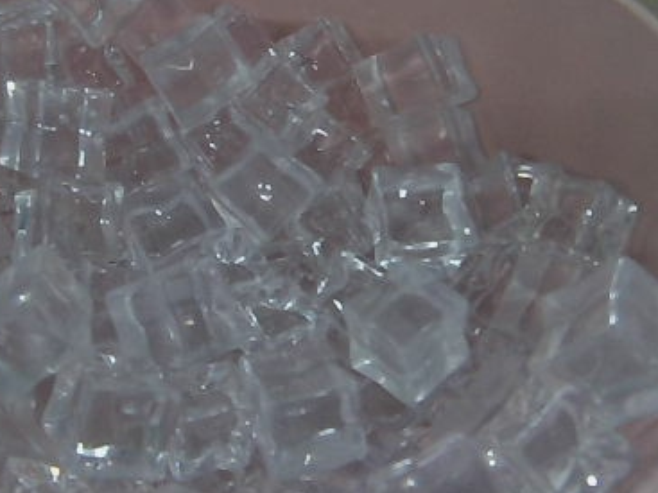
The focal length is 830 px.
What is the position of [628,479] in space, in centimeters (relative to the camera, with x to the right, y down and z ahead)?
(5.0, 3.9, 14.9)

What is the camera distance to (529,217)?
0.217m

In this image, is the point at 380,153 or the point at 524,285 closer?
the point at 524,285

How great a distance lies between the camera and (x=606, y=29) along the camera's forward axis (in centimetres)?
21.4

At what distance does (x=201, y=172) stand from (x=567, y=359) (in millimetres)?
103

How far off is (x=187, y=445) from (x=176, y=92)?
0.319ft

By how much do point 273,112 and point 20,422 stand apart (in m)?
0.107

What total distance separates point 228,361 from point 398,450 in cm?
4.2

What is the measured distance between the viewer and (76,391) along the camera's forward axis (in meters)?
0.174

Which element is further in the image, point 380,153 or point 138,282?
point 380,153

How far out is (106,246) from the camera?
0.665 ft

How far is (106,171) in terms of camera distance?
21.5 centimetres

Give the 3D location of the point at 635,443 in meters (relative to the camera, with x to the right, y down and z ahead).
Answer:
(0.054, 0.035, 0.157)

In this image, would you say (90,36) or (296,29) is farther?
(296,29)

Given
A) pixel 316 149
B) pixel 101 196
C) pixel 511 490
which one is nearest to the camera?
pixel 511 490

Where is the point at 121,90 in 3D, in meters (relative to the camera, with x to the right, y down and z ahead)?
(-0.057, -0.043, 0.225)

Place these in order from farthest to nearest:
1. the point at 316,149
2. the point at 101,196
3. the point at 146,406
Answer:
the point at 316,149
the point at 101,196
the point at 146,406

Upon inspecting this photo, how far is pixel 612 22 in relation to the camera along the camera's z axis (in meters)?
0.213

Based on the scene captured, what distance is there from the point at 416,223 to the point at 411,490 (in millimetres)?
82

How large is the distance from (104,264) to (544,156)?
0.120m

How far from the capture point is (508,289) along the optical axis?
204 millimetres

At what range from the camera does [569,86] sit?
22.5 centimetres

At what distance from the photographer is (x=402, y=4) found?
24.0cm
